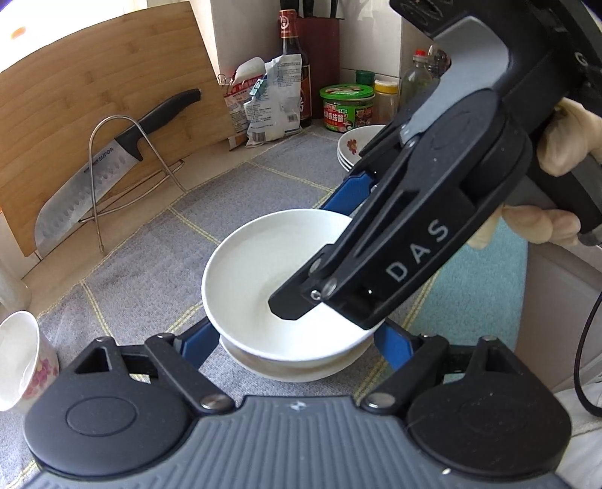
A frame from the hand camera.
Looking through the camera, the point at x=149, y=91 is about 28.9 cm away.
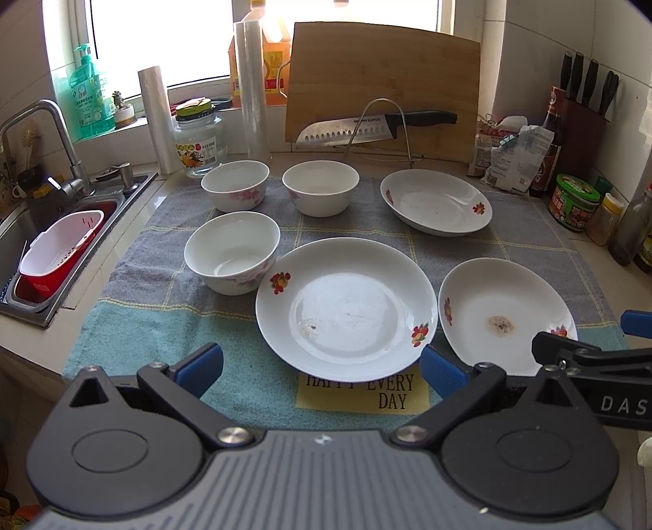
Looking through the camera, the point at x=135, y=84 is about 61.6 cm away.
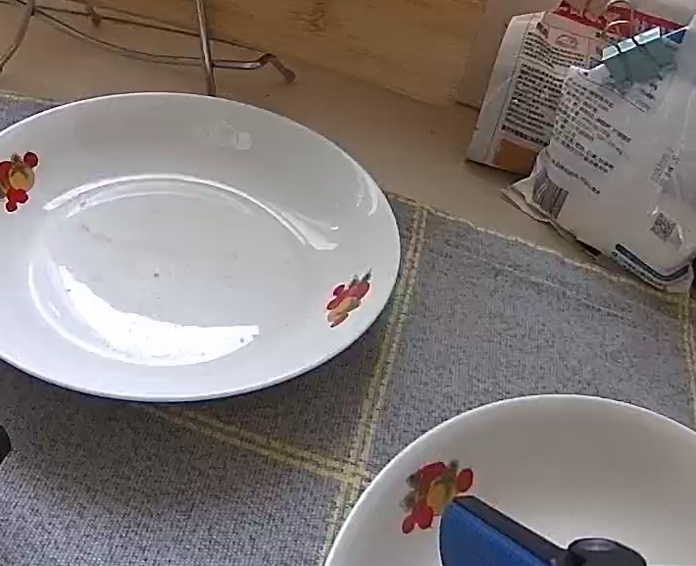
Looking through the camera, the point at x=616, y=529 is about 23.2 cm away.
